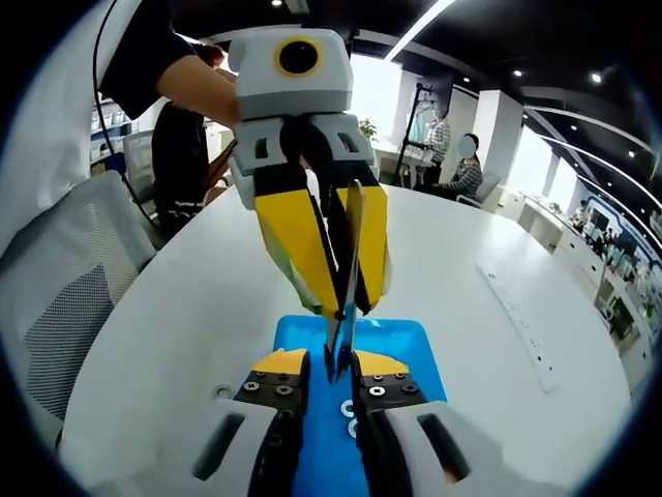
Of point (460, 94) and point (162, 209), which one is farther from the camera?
point (460, 94)

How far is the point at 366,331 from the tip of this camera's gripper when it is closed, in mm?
53

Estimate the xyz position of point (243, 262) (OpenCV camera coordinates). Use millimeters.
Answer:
(-124, 13, 285)

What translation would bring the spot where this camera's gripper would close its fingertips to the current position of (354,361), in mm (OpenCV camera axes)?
(6, -10, -32)

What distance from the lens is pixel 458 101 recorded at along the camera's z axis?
305.9 cm

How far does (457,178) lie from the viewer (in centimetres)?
176.6

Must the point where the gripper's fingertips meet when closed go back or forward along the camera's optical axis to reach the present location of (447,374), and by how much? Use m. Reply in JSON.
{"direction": "forward", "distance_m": 0.055}

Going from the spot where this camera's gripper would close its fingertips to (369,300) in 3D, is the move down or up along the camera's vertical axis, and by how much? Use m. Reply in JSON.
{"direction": "up", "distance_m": 0.047}

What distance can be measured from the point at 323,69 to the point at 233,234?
299 mm

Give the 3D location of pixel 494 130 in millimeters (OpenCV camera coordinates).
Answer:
(2836, -2133, 2582)

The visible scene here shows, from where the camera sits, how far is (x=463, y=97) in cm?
299.1

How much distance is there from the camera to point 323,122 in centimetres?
12.1

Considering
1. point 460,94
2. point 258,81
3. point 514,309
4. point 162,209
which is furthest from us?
point 460,94

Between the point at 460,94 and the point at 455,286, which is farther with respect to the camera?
the point at 460,94

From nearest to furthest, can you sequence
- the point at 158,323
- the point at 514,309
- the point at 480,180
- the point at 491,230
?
the point at 158,323 → the point at 514,309 → the point at 491,230 → the point at 480,180

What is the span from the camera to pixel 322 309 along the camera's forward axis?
0.217 feet

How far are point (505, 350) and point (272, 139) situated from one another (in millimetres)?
342

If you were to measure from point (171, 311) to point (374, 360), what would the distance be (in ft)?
0.743

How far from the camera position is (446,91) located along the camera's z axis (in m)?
1.198

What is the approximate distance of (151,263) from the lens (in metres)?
0.243

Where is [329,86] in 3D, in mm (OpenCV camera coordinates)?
(-2, -105, 109)

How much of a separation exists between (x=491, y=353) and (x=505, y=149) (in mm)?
4376

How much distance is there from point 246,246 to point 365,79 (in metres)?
4.339

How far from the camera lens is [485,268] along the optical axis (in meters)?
0.367

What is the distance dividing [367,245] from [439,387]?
12.8 cm

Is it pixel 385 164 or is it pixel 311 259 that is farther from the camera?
pixel 385 164

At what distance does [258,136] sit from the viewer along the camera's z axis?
10.7 centimetres
